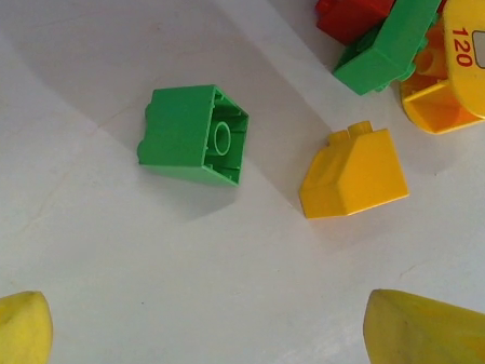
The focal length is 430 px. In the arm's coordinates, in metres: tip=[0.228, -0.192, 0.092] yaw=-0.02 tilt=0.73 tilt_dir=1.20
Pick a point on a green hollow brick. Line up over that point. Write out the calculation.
Green hollow brick: at (192, 134)
Where the gripper would land: (149, 288)
Gap right in the picture ≈ 0.010 m
Gap up in the picture ≈ 0.055 m
Picture right, in the arm's axes = (cos(yaw), sin(yaw)) = (cos(-0.02), sin(-0.02)) = (1.000, -0.020)
Picture up, in the arm's axes = (-sin(yaw), cos(yaw)) = (0.020, 1.000)
Move = gap right × picture right + gap up × picture up = 0.010 × (1.000, -0.020) + 0.055 × (0.020, 1.000) = (0.011, 0.055) m
Goal = tip + move = (0.228, -0.192) + (0.011, 0.055) = (0.239, -0.137) m
Distance to move = √(0.011² + 0.055²) = 0.056 m
Lined up to begin with (within 0.02 m)? 0.056 ≥ 0.02, so no
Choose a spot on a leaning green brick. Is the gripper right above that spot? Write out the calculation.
Leaning green brick: at (389, 37)
Where the gripper would land: (149, 288)
Gap right in the picture ≈ 0.097 m
Gap up in the picture ≈ 0.103 m
Picture right, in the arm's axes = (cos(yaw), sin(yaw)) = (cos(-0.02), sin(-0.02)) = (1.000, -0.020)
Picture up, in the arm's axes = (-sin(yaw), cos(yaw)) = (0.020, 1.000)
Move = gap right × picture right + gap up × picture up = 0.097 × (1.000, -0.020) + 0.103 × (0.020, 1.000) = (0.099, 0.101) m
Goal = tip + move = (0.228, -0.192) + (0.099, 0.101) = (0.327, -0.091) m
Distance to move = √(0.099² + 0.101²) = 0.141 m
Lined up (within 0.02 m)? 0.141 ≥ 0.02, so no
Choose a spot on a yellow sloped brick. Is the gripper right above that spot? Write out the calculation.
Yellow sloped brick: at (353, 174)
Where the gripper would land: (149, 288)
Gap right in the picture ≈ 0.074 m
Gap up in the picture ≈ 0.042 m
Picture right, in the arm's axes = (cos(yaw), sin(yaw)) = (cos(-0.02), sin(-0.02)) = (1.000, -0.020)
Picture up, in the arm's axes = (-sin(yaw), cos(yaw)) = (0.020, 1.000)
Move = gap right × picture right + gap up × picture up = 0.074 × (1.000, -0.020) + 0.042 × (0.020, 1.000) = (0.075, 0.041) m
Goal = tip + move = (0.228, -0.192) + (0.075, 0.041) = (0.303, -0.151) m
Distance to move = √(0.075² + 0.041²) = 0.085 m
Lined up (within 0.02 m)? 0.085 ≥ 0.02, so no
